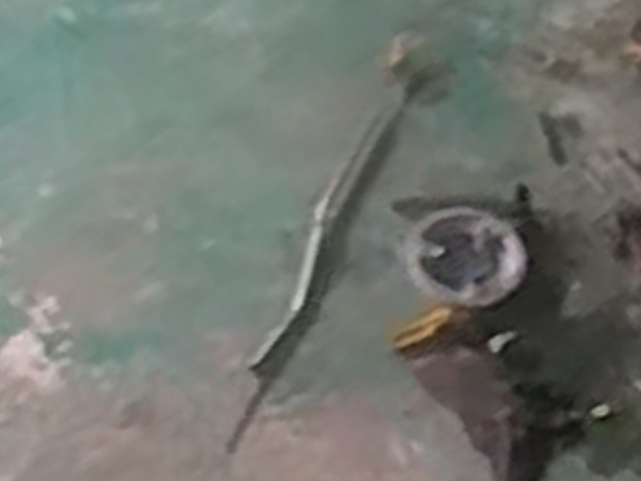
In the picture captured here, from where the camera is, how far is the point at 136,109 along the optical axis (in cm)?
168.8

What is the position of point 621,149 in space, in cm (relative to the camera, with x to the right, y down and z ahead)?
(32.6, -10.0, 172.5)

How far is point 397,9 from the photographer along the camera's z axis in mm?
1784

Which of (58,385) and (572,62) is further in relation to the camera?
(572,62)

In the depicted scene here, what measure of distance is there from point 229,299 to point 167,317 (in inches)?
2.63

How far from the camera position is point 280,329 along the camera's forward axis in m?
1.560

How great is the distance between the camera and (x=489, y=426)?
4.947 ft

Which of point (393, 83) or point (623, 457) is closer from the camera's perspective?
point (623, 457)

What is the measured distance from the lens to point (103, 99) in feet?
5.545

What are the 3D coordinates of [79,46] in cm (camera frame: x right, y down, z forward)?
(-27.0, -21.8, 173.8)

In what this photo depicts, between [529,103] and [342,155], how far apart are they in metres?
0.220

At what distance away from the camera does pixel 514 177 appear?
5.564 feet

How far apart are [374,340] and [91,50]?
0.471m

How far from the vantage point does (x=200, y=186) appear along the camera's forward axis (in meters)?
1.648

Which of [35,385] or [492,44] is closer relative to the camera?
[35,385]

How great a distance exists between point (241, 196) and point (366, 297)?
176 millimetres

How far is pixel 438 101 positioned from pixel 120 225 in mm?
396

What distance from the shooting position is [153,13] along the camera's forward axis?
5.819 ft

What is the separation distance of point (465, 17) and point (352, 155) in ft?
0.756

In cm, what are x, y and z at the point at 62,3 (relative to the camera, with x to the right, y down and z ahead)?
(-29.3, -27.0, 176.0)

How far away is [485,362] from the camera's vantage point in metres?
1.545
